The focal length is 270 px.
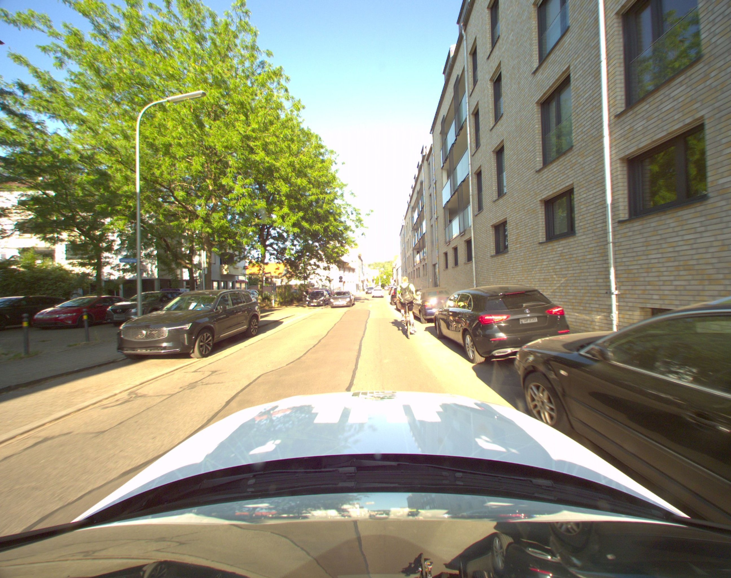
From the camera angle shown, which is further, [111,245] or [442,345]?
[111,245]

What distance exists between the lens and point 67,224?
13.0 meters

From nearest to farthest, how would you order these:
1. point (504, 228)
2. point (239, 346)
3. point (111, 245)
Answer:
point (239, 346)
point (504, 228)
point (111, 245)

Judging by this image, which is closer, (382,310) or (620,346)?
(620,346)

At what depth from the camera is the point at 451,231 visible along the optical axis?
60.6ft

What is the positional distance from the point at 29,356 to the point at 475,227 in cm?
1588

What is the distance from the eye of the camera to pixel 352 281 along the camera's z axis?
73234mm

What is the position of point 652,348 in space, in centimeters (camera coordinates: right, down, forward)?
(187, 40, 181)

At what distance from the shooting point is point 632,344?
6.53 feet

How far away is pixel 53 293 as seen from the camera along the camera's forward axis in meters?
22.9

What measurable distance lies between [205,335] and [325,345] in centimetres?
314

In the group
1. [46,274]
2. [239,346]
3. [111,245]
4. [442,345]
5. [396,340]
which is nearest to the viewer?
[442,345]

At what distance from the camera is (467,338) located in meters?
5.46

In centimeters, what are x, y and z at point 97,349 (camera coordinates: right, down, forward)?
(-826, 184, 826)

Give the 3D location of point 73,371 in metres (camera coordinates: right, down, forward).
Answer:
(-6.57, 1.83, 6.04)

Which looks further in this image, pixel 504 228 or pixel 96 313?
pixel 96 313

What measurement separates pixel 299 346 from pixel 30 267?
102 feet

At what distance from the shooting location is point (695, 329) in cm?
165

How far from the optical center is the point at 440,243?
2137 cm

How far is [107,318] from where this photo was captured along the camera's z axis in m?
13.7

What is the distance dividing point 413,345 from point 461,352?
1.33 meters

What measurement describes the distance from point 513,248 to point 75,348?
1418 cm

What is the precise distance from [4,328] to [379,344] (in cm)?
1704
